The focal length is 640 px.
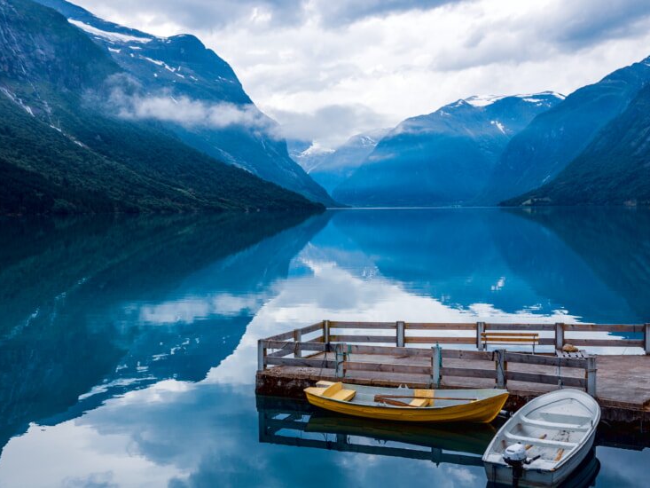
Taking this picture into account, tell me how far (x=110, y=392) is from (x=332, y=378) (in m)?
6.58

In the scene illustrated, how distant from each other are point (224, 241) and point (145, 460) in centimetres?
6297

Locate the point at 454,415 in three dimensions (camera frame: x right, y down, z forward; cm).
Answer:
(297, 395, 1489)

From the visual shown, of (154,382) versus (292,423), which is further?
(154,382)

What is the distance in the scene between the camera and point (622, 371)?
17.6m

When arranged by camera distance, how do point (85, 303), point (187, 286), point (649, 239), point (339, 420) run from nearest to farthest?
point (339, 420) < point (85, 303) < point (187, 286) < point (649, 239)

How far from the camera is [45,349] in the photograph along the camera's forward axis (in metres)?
23.5

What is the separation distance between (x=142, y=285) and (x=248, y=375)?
71.0 feet

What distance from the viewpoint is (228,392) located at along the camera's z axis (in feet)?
60.9

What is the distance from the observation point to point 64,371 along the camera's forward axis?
2062cm

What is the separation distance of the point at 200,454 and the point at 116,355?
33.2ft

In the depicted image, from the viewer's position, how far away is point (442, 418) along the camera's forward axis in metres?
15.0

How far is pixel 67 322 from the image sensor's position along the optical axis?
28.5m

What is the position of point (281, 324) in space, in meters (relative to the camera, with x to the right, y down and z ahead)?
(-1.93, 3.55, 28.30)

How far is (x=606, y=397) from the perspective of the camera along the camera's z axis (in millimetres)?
15044

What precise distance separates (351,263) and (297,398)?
126ft

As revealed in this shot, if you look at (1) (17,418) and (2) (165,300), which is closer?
(1) (17,418)

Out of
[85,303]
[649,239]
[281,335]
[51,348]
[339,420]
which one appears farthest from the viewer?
[649,239]

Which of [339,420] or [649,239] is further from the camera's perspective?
[649,239]

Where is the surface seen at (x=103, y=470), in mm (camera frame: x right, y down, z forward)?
(-4561, 4660, 13010)

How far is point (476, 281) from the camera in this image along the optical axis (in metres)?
43.1

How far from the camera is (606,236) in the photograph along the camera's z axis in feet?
261

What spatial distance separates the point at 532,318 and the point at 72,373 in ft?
65.4
